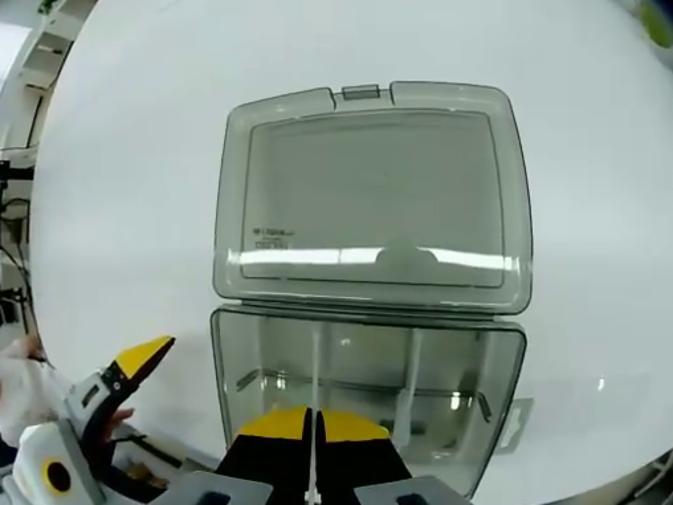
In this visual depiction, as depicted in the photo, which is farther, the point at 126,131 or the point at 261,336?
the point at 126,131

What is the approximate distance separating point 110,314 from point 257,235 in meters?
0.231

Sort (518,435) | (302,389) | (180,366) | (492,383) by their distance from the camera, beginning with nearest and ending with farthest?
(518,435), (492,383), (302,389), (180,366)

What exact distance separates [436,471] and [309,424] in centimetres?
14.2

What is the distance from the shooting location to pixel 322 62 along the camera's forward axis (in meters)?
0.168

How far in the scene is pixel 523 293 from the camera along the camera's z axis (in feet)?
0.357

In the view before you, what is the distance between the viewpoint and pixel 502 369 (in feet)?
0.357

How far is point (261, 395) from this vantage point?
0.182 metres

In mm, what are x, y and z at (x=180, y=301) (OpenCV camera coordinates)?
(-126, 37, 200)

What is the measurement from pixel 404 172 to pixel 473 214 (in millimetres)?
39

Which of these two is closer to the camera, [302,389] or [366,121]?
[366,121]

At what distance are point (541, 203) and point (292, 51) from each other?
201mm

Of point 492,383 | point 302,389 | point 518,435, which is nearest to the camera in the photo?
point 518,435

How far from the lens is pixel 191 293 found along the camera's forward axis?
196 millimetres

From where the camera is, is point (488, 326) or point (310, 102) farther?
point (310, 102)

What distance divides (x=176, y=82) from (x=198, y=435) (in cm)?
34.3

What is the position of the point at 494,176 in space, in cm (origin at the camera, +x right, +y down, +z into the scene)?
(8.0, -4.0, 12.2)

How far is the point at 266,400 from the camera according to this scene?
18.2 cm

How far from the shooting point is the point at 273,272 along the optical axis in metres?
0.146

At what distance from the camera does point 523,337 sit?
102 millimetres

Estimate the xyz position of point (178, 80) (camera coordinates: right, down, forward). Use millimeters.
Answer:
(-145, -172, 201)

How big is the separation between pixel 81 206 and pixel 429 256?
15.42 inches

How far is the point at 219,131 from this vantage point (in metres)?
0.188
